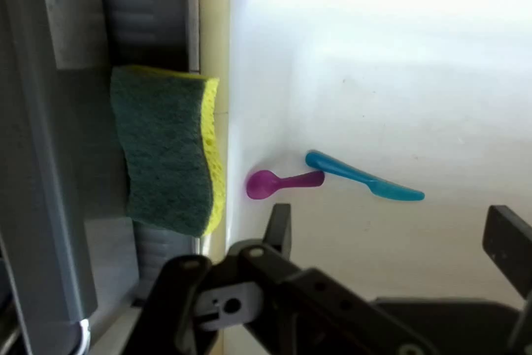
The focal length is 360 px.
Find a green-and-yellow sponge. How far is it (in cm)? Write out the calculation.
Position in the image: (163, 152)
Endpoints: (163, 69), (174, 231)
Apparent span = sqrt((174 - 163)**2 + (231 - 69)**2) = 162 px
Physical span ~ 11.4 cm
Distance = focal length * physical span / apparent span = 360 * 11.4 / 162 = 25.3 cm
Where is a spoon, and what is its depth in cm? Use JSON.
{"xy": [290, 182], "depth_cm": 44.4}
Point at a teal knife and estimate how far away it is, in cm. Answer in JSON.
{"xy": [364, 177], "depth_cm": 49.9}
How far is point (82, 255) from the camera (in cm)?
23.1
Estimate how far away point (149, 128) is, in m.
0.250
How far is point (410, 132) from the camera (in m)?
0.478
